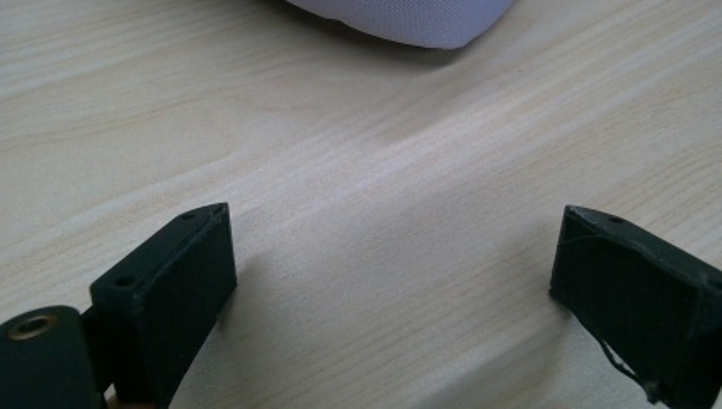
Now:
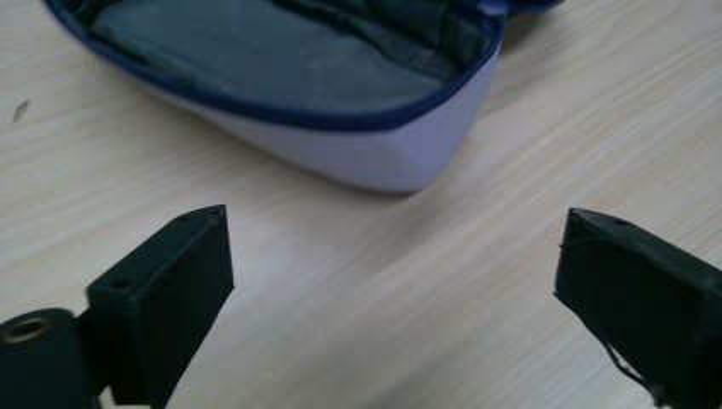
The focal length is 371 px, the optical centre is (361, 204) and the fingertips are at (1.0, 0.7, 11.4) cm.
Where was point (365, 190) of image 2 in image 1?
[391, 50]
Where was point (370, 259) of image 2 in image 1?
[387, 128]
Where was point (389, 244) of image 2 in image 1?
[410, 114]
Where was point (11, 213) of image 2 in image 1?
out of view
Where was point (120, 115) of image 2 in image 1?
out of view
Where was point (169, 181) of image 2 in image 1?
[162, 37]
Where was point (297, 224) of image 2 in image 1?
[305, 86]
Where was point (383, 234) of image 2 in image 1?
[406, 103]
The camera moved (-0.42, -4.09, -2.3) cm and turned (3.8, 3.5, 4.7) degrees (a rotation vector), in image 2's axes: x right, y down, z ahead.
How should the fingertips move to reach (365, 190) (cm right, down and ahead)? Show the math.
Match in image 1: (391, 50)
Lens distortion: small
Without the rotation = (391, 50) rotated by (-3.8, -3.5, -4.7) degrees = (356, 77)
Shift in y = 77 - 190 = -113 px
Pixels from centre = 77 - 204 = -127 px
Depth = (focal length * move down - pixels from centre * move ahead) / shift = (371 * (-4.09) - (-127) * (-2.3)) / (-113) = (-1517.39 - 292.1) / (-113) = -1809.49 / (-113) = 16.0 cm
Right of the camera = (x - centre x) * depth / focal length = (365 - 361) * 16.0 / 371 = 0.2 cm
Down from the camera = (y - centre y) * depth / focal length = (190 - 204) * 16.0 / 371 = -0.6 cm
From the fingertips = (right, down, depth) - fingertips = (0.2, -0.6, 16.0) - (1.0, 0.7, 11.4) = (-0.8, -1.3, 4.6) cm
If I closed now, would that point be between the fingertips? no
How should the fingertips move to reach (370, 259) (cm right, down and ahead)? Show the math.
Match in image 1: (387, 128)
Lens distortion: small
Without the rotation = (387, 128) rotated by (-3.8, -3.5, -4.7) degrees = (359, 153)
Shift in y = 153 - 259 = -106 px
Pixels from centre = 153 - 204 = -51 px
Depth = (focal length * move down - pixels from centre * move ahead) / shift = (371 * (-4.09) - (-51) * (-2.3)) / (-106) = (-1517.39 - 117.3) / (-106) = -1634.69 / (-106) = 15.4 cm
Right of the camera = (x - centre x) * depth / focal length = (370 - 361) * 15.4 / 371 = 0.4 cm
Down from the camera = (y - centre y) * depth / focal length = (259 - 204) * 15.4 / 371 = 2.3 cm
From the fingertips = (right, down, depth) - fingertips = (0.4, 2.3, 15.4) - (1.0, 0.7, 11.4) = (-0.6, 1.6, 4.0) cm
If I closed now, would that point be between the fingertips? no
